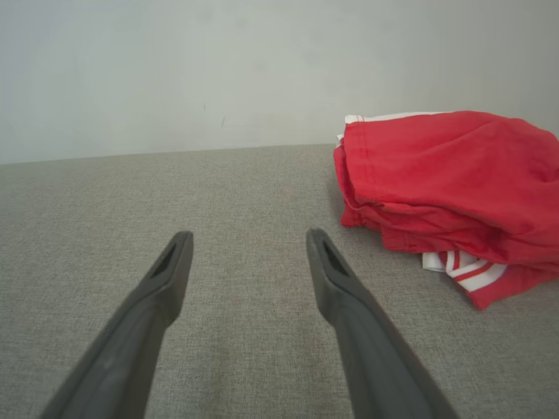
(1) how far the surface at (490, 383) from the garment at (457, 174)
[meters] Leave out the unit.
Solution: 0.124
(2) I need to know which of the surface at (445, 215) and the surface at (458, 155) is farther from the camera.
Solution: surface at (458, 155)
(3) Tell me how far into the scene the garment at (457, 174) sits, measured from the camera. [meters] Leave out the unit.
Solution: 0.196
